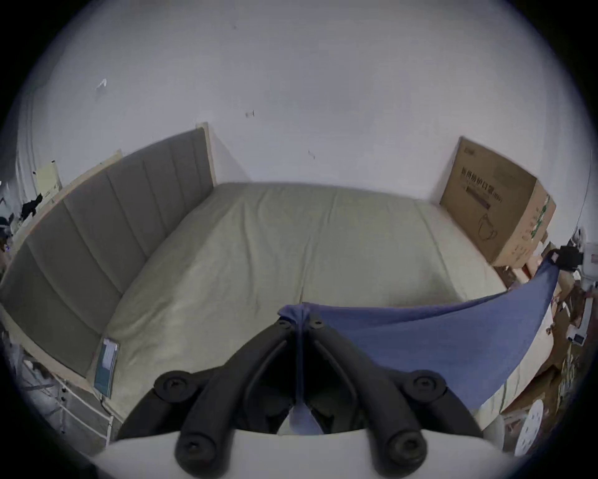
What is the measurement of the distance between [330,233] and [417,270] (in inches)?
13.20

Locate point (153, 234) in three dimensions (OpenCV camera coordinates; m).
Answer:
(-0.540, -0.021, 0.510)

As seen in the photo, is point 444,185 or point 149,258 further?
point 444,185

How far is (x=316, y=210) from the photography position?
756 millimetres

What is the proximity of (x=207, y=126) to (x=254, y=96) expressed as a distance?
31.0 cm

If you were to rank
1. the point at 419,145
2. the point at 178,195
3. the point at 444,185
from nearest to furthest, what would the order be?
the point at 178,195, the point at 419,145, the point at 444,185

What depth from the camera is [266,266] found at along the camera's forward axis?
0.504m

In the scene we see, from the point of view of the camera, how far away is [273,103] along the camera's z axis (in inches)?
27.81

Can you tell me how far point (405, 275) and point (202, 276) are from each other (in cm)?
61.9

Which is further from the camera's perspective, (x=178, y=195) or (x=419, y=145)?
(x=419, y=145)

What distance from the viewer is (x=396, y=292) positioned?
1.455 ft

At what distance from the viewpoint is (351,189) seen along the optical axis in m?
0.960

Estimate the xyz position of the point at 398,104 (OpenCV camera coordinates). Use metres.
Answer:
(0.512, -0.703, 0.644)

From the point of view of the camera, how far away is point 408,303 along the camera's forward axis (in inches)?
16.23

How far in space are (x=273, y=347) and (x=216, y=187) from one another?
105.6 centimetres

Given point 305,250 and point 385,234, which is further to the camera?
point 385,234

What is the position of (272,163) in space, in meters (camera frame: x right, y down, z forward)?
(-0.147, -0.427, 0.923)

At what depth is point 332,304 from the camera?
1.371 ft

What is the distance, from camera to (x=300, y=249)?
0.566 meters

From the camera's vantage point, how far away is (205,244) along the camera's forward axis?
1.847 ft

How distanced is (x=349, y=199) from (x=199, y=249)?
28.14 inches

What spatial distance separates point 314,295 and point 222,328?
24.0 cm

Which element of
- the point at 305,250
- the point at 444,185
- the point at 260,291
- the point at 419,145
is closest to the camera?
the point at 260,291
